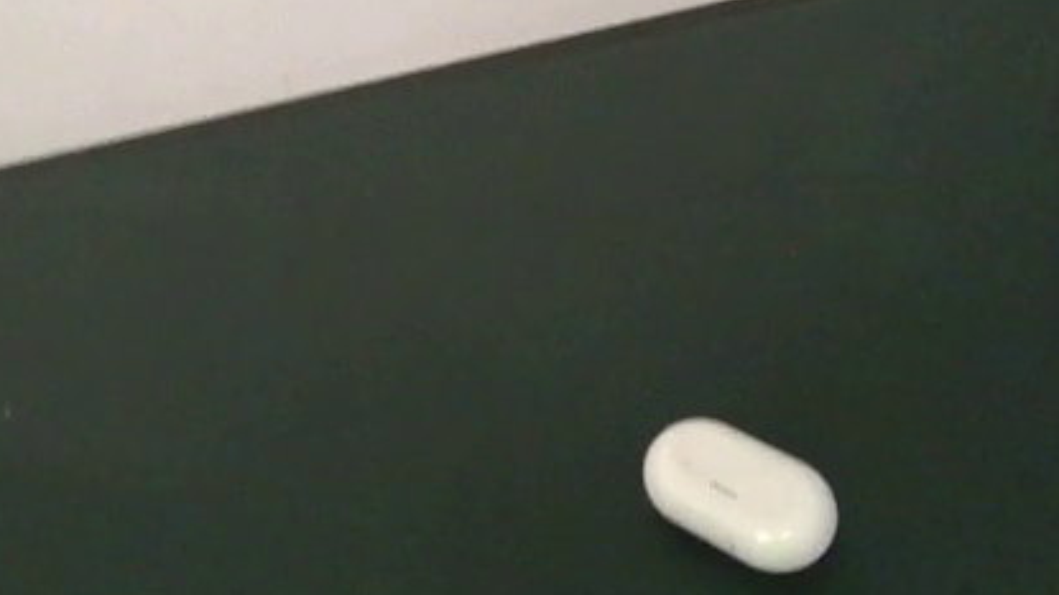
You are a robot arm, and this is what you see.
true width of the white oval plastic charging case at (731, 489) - 0.04 m
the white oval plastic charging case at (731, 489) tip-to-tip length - 0.07 m
